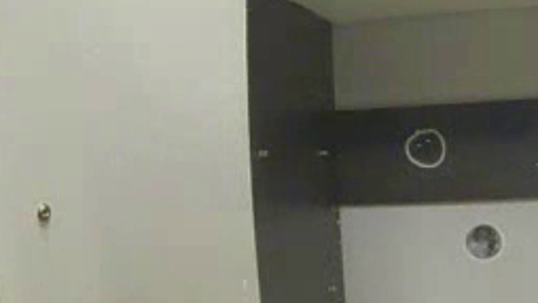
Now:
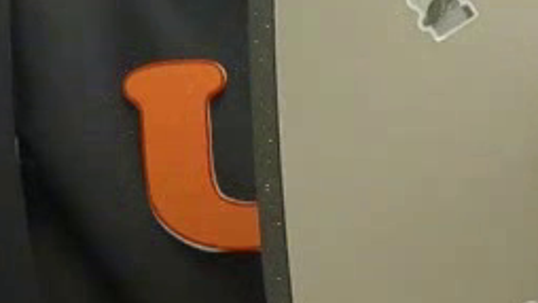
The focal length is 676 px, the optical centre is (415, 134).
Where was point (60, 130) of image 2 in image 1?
hidden
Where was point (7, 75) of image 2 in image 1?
hidden
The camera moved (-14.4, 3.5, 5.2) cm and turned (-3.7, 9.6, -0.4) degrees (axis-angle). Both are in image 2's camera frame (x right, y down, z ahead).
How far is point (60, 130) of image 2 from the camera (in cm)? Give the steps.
Same point in image 1: hidden, so can't triangulate
Estimated depth ≈ 99.9 cm
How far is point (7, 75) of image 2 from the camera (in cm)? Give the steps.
Same point in image 1: hidden, so can't triangulate
Estimated depth ≈ 94.9 cm
